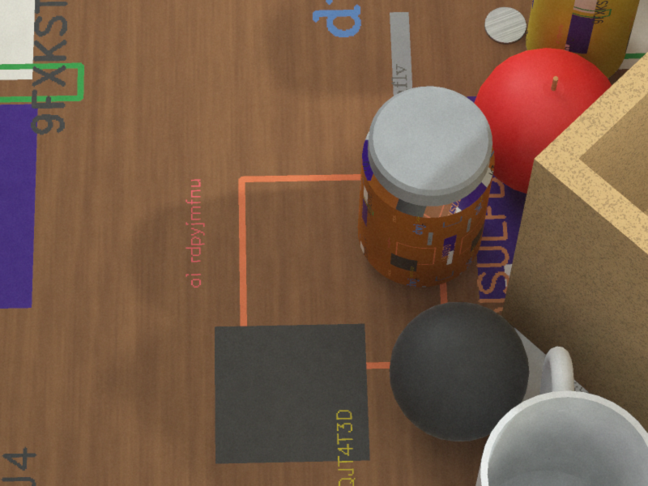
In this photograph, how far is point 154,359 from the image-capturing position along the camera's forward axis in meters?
1.11

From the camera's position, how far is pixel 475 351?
1.04 metres

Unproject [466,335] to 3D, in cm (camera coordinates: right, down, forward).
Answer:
(6.6, 4.3, 104.7)

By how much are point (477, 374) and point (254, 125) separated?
0.21 metres

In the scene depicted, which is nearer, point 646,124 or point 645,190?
point 646,124

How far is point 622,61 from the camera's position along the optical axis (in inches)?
46.49

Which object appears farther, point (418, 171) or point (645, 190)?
point (645, 190)

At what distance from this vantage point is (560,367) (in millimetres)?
1018

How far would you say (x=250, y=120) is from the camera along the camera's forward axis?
1.17 m

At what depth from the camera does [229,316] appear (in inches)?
44.17

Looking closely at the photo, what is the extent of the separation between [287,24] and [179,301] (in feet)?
0.56

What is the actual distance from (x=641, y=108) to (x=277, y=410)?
24.0cm

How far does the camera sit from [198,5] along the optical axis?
47.22 inches

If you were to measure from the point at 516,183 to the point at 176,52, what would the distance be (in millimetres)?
199

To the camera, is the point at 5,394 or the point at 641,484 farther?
the point at 5,394

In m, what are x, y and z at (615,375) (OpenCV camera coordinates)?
(0.138, 0.063, 1.067)

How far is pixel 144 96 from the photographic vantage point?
3.855 ft
